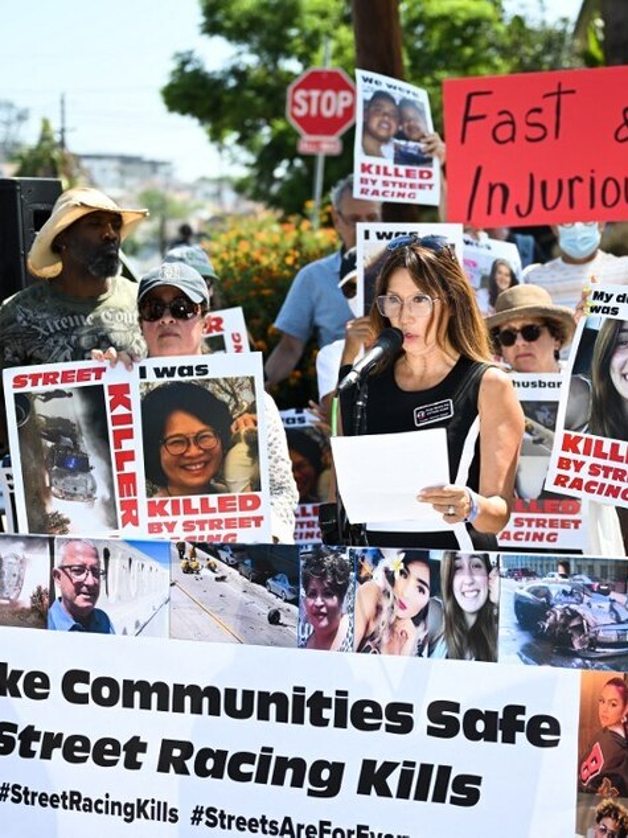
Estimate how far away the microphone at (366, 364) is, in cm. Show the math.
Edge pixels: (397, 328), (340, 393)
Actual span parallel to the image plane ≈ 23.6 cm
Apparent span = sqrt((397 - 340)^2 + (393 - 328)^2) = 86 px
Focal length ≈ 1430 px
Depth = focal length * actual span / apparent span = 1430 * 23.6 / 86 = 392.4 cm
